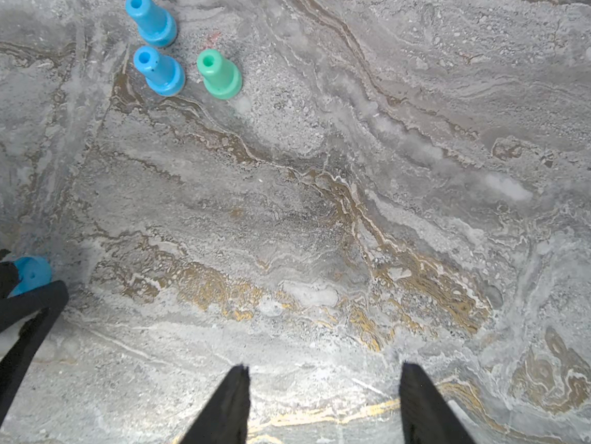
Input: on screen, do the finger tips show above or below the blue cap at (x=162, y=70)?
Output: below
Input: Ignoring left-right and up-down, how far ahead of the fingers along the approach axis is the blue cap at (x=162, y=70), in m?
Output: about 0.181 metres
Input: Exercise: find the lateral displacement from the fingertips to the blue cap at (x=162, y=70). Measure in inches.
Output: left by 4.5 inches
